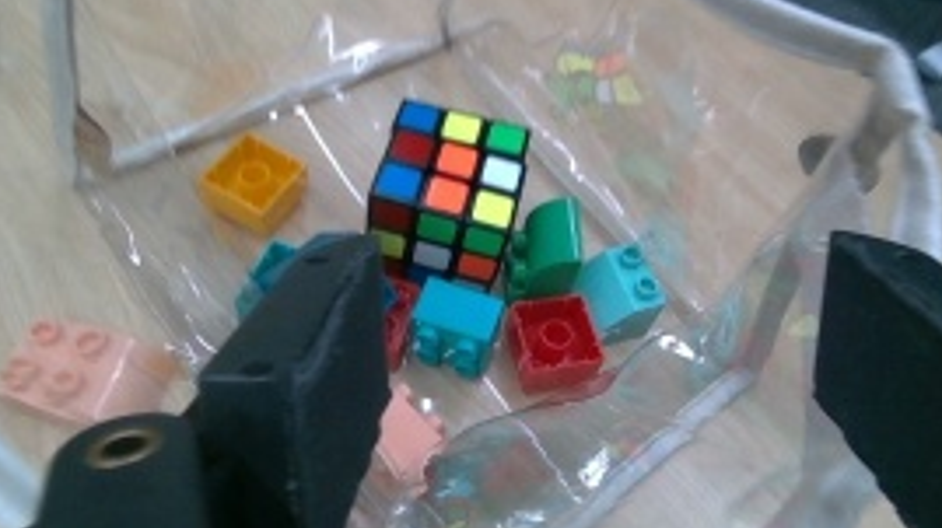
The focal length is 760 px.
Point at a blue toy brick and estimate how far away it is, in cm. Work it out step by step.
Location: (460, 312)
Opposite edges: (413, 314), (493, 340)
Apparent size = √((493 - 413)² + (340 - 314)²) = 84 px
Real size ≈ 3.2 cm
Depth = focal length · real size / apparent size = 760 · 3.2 / 84 = 29.0 cm
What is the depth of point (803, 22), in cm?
15.8
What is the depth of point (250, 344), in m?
0.071
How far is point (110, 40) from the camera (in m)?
0.374
